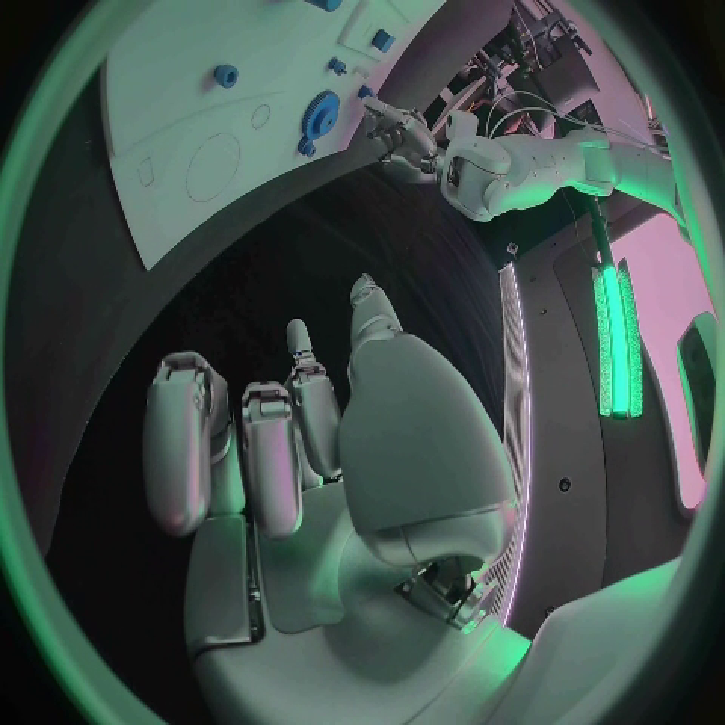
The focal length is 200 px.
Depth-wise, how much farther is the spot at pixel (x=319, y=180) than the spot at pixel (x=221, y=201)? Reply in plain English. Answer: Roughly 7.7 inches farther from the camera.
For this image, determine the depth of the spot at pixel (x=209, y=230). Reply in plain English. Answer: I'd say 7.9 inches.
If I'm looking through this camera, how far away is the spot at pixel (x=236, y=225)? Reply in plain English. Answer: Looks like 9.8 inches.
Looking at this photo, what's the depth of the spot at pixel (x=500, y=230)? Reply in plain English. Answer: That's 92.4 inches.
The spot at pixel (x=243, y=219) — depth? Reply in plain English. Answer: 10.0 inches, roughly.
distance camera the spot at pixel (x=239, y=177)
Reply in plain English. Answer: The depth is 7.0 inches.
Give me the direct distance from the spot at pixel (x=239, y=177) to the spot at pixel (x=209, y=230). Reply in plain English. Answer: Estimated: 2.7 inches.
